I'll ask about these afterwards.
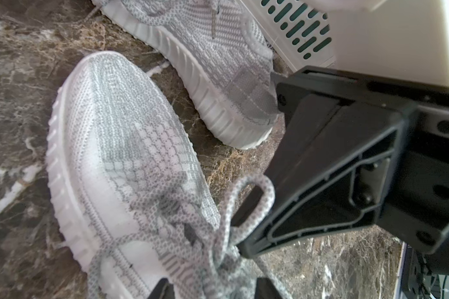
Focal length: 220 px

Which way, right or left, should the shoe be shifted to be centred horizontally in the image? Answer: right
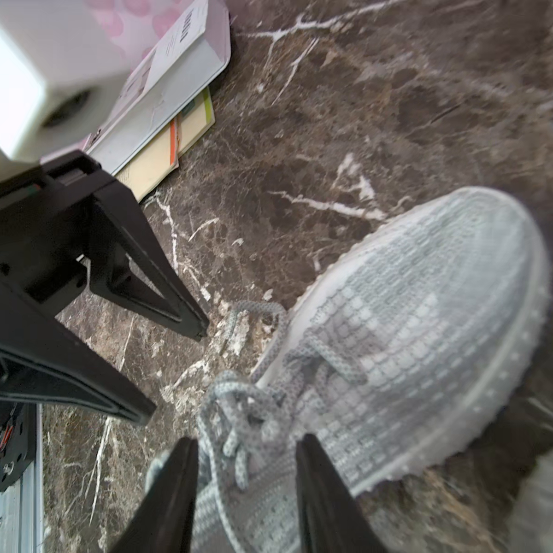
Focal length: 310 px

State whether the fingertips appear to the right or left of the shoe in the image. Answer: left
